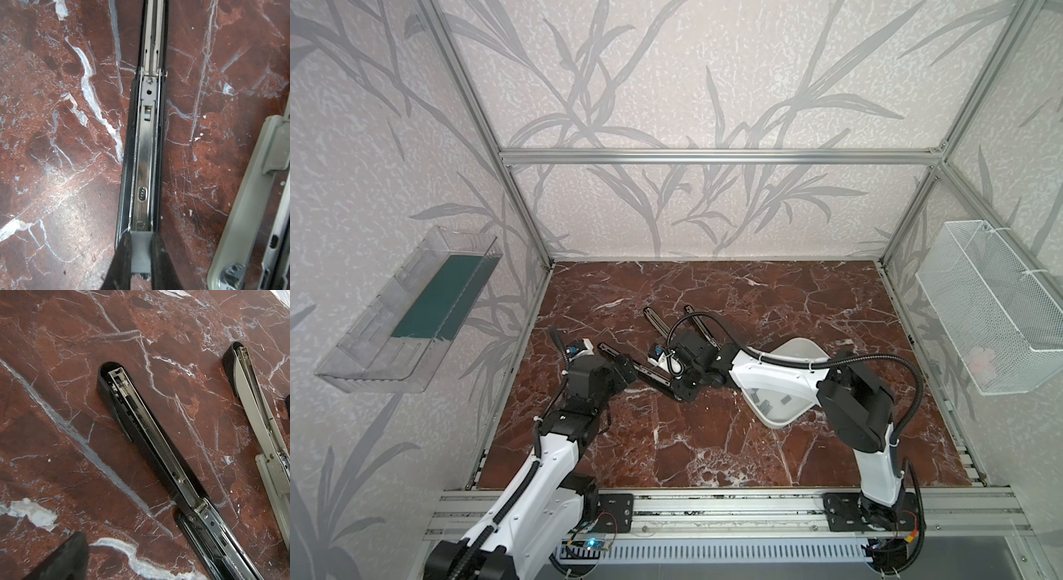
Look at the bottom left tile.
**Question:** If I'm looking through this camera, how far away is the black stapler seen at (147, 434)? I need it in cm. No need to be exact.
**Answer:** Somewhere near 19 centimeters.

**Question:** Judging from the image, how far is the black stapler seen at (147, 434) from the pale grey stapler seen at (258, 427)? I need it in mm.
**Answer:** Close to 144 millimeters.

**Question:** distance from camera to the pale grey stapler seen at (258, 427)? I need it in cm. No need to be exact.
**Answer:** It's about 24 centimeters away.

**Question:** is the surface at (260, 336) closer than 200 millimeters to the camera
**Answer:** No

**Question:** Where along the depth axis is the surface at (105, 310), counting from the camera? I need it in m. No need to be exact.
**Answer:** I'd say 0.24 meters.

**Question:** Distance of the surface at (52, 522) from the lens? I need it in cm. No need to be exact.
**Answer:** 18 centimeters, roughly.

